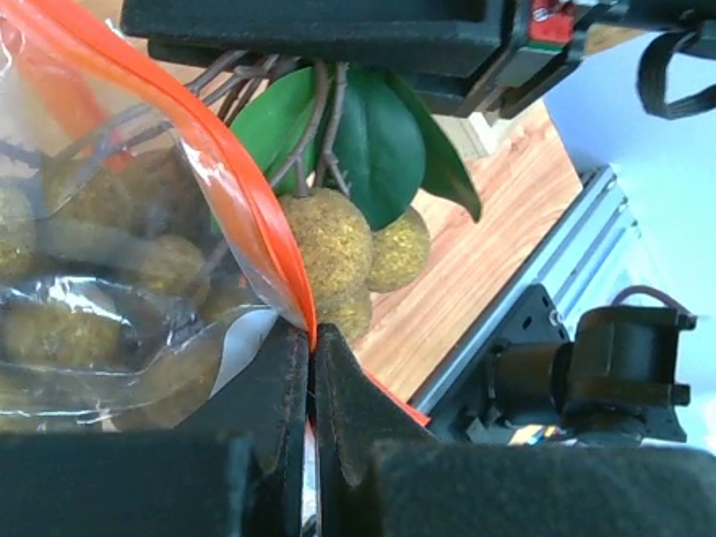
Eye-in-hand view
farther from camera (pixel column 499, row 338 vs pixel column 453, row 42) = pixel column 499, row 338
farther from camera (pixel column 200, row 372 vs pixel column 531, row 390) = pixel column 531, row 390
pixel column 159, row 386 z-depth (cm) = 13.6
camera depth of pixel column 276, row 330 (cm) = 13.0
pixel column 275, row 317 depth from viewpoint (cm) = 12.9
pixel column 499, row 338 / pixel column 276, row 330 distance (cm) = 41.2
